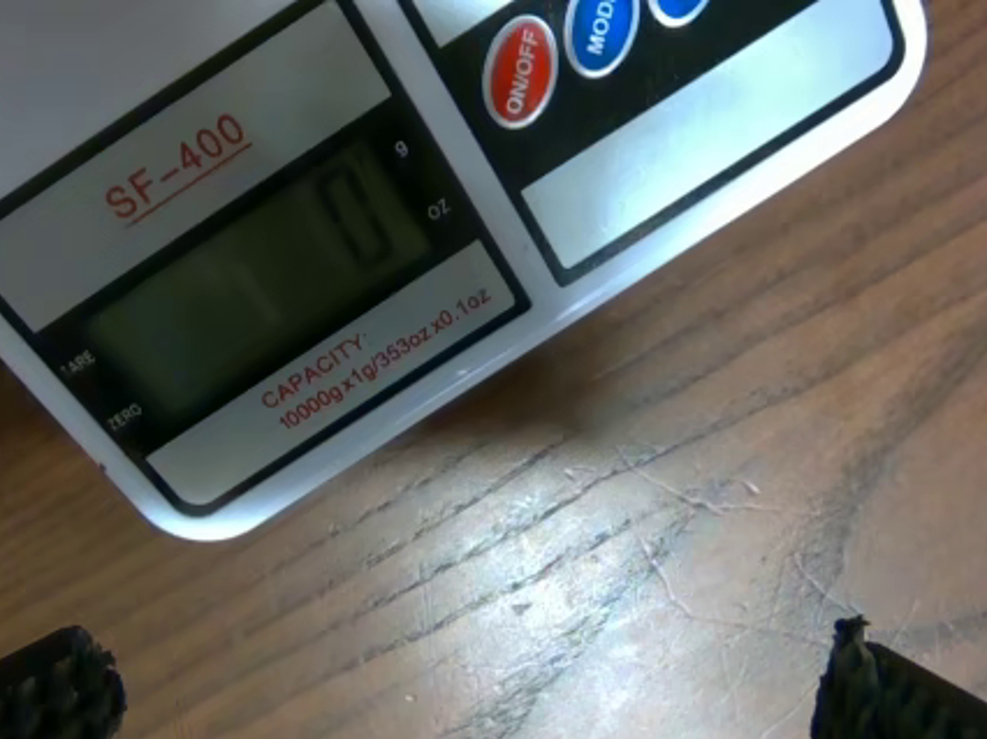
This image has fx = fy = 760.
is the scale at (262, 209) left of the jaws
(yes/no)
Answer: Yes
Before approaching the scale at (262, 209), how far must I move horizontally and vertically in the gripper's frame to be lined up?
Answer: Left 0.031 m / up 0.051 m
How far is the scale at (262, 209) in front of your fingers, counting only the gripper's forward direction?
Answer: About 0.044 m
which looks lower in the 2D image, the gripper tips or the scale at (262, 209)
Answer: The gripper tips
